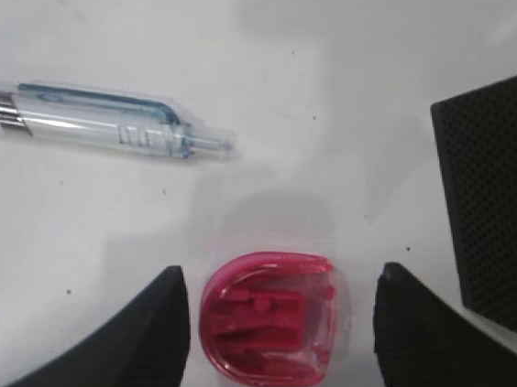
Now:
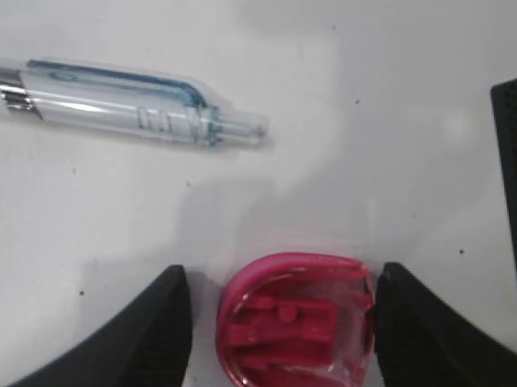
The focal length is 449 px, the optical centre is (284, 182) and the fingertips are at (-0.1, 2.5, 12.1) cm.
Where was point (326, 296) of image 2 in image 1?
[296, 289]
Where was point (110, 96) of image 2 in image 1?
[93, 115]
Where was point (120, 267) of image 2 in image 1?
[104, 268]
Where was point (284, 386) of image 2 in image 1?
[260, 368]
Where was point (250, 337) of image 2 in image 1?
[229, 325]
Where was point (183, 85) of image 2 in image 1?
[159, 105]
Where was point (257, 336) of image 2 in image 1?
[235, 324]
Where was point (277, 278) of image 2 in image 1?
[252, 274]
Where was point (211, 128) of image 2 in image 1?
[184, 143]
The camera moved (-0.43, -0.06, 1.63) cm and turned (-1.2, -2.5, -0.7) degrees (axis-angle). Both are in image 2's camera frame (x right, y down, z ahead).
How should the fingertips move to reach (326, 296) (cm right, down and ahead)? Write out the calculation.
Same point in image 1: (296, 289)
Lens distortion: small
Without the rotation = (296, 289) rotated by (1.2, 2.5, 0.7) degrees = (314, 280)
Parallax in y = 280 - 296 = -16 px
Pixels from centre = 280 - 182 = 98 px
Depth = (focal length * move down - pixels from centre * move ahead) / parallax = (449 * (-0.06) - 98 * 1.63) / (-16) = (-26.94 - 159.74) / (-16) = -186.68 / (-16) = 11.7 cm
Right of the camera = (x - centre x) * depth / focal length = (326 - 284) * 11.7 / 449 = 1.1 cm
Down from the camera = (y - centre y) * depth / focal length = (296 - 182) * 11.7 / 449 = 3.0 cm
Offset = (right, down, depth) - fingertips = (1.1, 3.0, 11.7) - (-0.1, 2.5, 12.1) = (1.2, 0.5, -0.4) cm
Between the fingers? yes
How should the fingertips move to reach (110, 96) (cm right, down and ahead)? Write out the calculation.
Same point in image 1: (93, 115)
Lens distortion: small
Without the rotation = (93, 115) rotated by (1.2, 2.5, 0.7) degrees = (116, 104)
Parallax in y = 104 - 96 = 8 px, too small to triangulate
Estimated depth: about 11.2 cm
Right of the camera = (x - centre x) * depth / focal length = (110 - 284) * 11.2 / 449 = -4.3 cm
Down from the camera = (y - centre y) * depth / focal length = (96 - 182) * 11.2 / 449 = -2.1 cm
Offset = (right, down, depth) - fingertips = (-4.3, -2.1, 11.2) - (-0.1, 2.5, 12.1) = (-4.2, -4.6, -0.9) cm
Between the fingers? no
